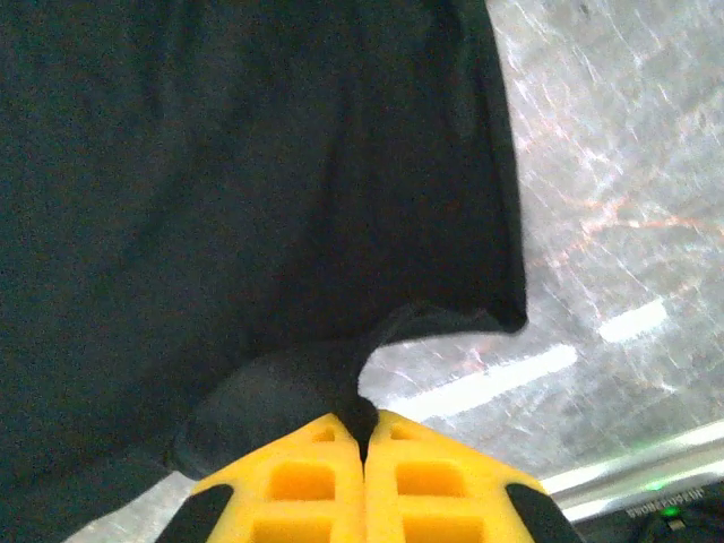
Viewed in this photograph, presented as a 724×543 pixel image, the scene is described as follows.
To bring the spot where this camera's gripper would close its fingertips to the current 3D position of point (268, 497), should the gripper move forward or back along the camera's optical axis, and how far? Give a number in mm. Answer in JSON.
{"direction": "back", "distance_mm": 27}

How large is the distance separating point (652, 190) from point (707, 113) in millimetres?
44

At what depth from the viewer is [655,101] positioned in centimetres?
22.9

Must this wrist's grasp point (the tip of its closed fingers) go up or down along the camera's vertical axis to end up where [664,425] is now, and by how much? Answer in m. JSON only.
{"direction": "down", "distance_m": 0.059}

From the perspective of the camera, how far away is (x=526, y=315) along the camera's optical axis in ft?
0.88

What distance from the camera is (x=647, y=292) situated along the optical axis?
9.80 inches

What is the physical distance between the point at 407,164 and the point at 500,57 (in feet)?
0.25

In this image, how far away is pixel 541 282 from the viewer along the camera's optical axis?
0.862 ft

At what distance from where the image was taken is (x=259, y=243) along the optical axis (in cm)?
30.4

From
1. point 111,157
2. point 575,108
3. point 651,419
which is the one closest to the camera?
point 575,108

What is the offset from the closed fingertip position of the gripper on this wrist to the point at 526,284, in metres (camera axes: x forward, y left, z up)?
(0.172, -0.096, 0.025)

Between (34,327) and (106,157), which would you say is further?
(34,327)

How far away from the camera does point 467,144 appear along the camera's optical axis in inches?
10.15

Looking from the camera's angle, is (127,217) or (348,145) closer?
(348,145)

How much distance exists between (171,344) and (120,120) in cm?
16.7

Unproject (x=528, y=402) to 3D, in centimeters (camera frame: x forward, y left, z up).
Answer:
(28.0, -10.3, -8.5)

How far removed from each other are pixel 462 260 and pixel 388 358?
83mm

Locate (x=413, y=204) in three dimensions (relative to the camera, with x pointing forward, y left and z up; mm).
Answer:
(272, -29, 39)

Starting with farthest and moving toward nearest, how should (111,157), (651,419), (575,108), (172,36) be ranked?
(111,157)
(172,36)
(651,419)
(575,108)

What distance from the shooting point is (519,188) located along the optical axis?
25.5 centimetres

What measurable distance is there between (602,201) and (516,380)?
0.391ft

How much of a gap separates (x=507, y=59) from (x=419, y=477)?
23.8 centimetres

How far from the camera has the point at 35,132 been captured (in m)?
0.33

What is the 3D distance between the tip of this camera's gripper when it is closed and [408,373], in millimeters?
209

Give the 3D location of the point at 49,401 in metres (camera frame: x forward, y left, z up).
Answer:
(0.368, 0.267, -0.112)

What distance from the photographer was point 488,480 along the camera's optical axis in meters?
0.07
